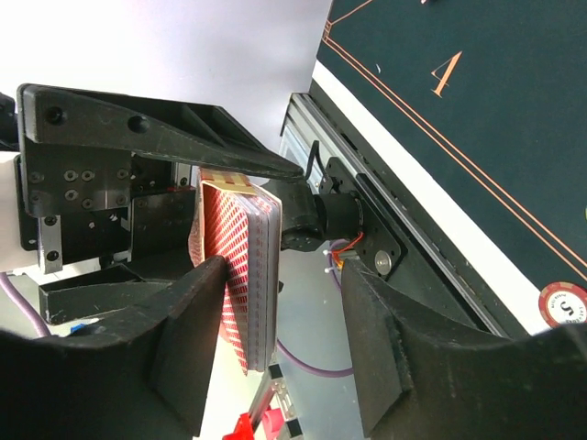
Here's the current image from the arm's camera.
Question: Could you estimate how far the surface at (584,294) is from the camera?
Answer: ~9.9 inches.

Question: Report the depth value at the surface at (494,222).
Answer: ~12.4 inches.

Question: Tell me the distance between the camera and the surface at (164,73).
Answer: ~22.2 inches.

